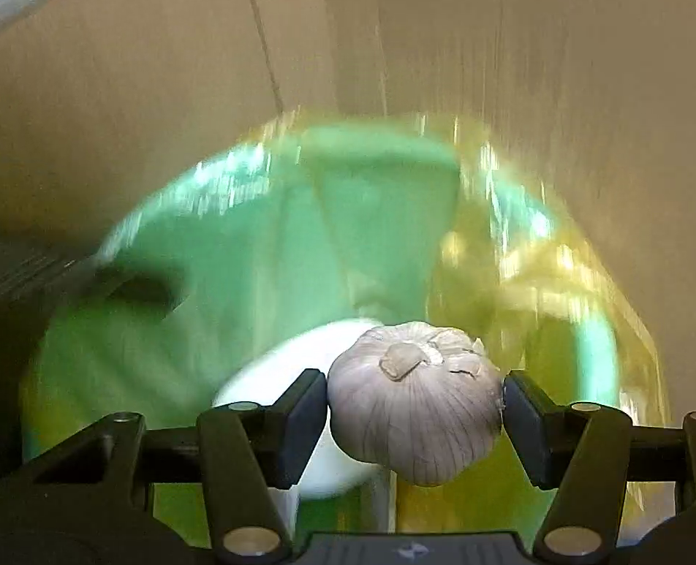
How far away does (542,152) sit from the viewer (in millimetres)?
259

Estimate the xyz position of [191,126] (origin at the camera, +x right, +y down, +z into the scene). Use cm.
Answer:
(-11.2, -10.7, 36.4)

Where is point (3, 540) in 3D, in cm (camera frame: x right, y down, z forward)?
(-4.4, 3.2, 5.3)

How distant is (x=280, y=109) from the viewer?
1.306ft

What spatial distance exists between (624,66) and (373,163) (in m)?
0.16

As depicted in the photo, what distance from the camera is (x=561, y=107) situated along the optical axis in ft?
0.76

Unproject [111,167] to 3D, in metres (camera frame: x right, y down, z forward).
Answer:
(-0.165, -0.077, 0.348)

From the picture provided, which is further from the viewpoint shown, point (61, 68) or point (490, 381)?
point (61, 68)

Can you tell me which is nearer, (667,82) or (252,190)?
(667,82)

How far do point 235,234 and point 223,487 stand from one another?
0.29 m

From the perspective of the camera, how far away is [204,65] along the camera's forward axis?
0.34 meters

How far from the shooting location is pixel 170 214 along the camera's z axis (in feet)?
1.06

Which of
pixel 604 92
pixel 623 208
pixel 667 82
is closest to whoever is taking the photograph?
pixel 667 82

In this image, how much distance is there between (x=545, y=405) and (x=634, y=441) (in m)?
0.02

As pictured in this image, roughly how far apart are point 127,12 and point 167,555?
0.31 metres

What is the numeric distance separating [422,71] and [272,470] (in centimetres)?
26.7

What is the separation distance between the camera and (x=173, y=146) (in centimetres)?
36.7

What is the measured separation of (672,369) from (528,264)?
112mm

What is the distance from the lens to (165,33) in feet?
1.00

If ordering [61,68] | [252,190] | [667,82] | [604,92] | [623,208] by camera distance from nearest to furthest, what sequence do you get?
[667,82]
[604,92]
[623,208]
[61,68]
[252,190]

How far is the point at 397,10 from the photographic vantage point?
289 millimetres

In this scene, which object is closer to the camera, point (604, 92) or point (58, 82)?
point (604, 92)

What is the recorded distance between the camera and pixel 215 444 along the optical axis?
85 millimetres
